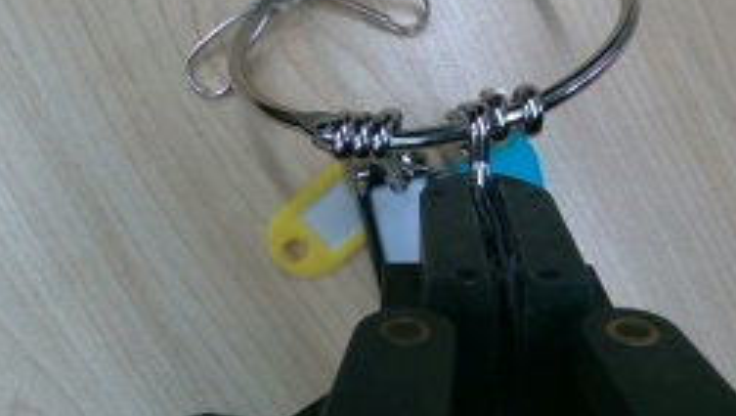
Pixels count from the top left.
Q: Estimate depth: the surface at 101,291. Report lengths in cm. Return JSON.
A: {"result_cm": 17.1}
Q: How far into the scene is the yellow tag, counting from the camera (cm)? Return JSON.
A: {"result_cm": 17.0}
